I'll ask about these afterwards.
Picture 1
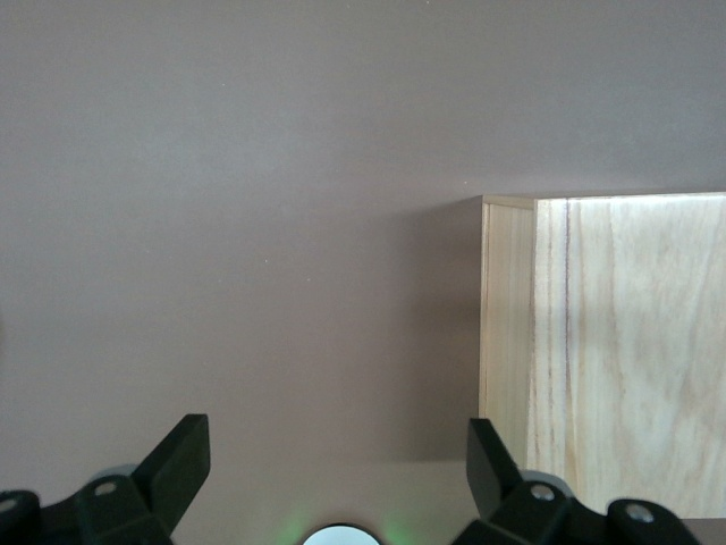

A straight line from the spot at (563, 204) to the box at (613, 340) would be 14.4 centimeters long.
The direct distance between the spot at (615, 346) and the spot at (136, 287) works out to 62.2 centimeters.
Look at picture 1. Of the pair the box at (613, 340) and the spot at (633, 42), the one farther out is the spot at (633, 42).
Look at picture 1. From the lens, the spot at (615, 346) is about 43.0 centimeters away.
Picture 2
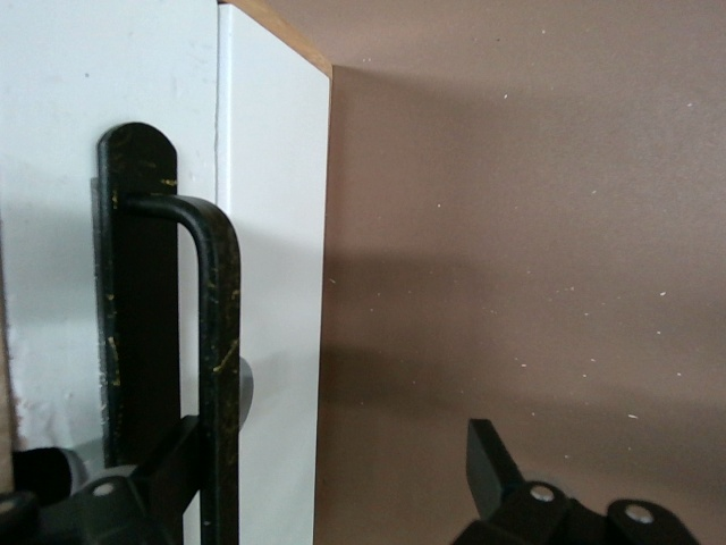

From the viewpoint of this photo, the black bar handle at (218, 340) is 12.5 centimeters away.
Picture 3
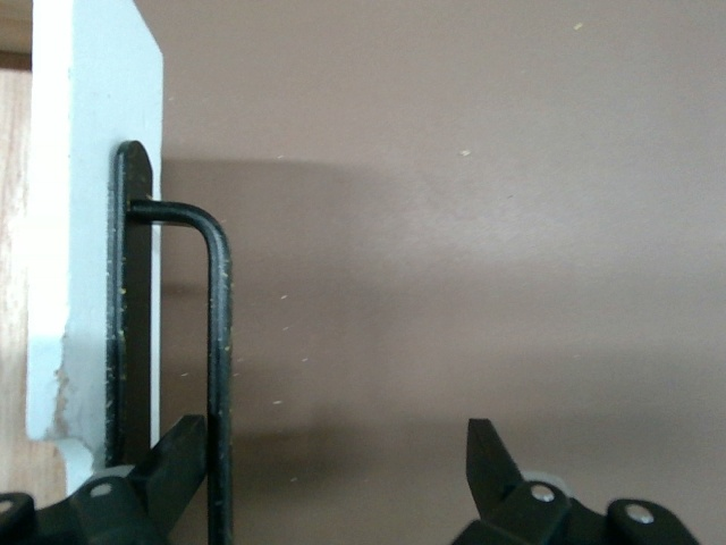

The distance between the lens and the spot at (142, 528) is 8.4 centimeters.
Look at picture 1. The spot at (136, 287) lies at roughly 64.1 centimeters from the camera.
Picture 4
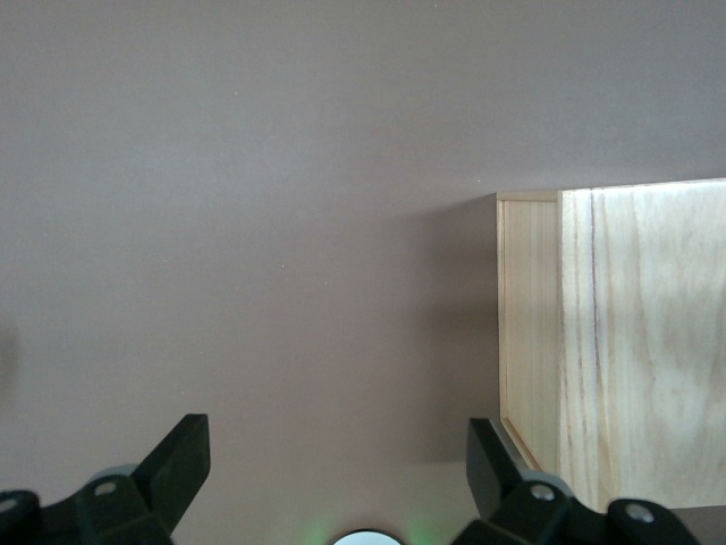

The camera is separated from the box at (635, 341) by 43.3 centimeters.
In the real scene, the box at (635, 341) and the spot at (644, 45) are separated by 41.9 centimeters, point to point.
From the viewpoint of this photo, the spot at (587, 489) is 45.8 centimeters away.
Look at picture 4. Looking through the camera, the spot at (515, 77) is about 59.2 centimeters away.
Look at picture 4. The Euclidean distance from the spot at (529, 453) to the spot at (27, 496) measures 55.8 centimeters.
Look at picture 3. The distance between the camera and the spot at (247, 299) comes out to 29.4 centimeters.
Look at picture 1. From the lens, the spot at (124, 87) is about 58.9 centimeters away.
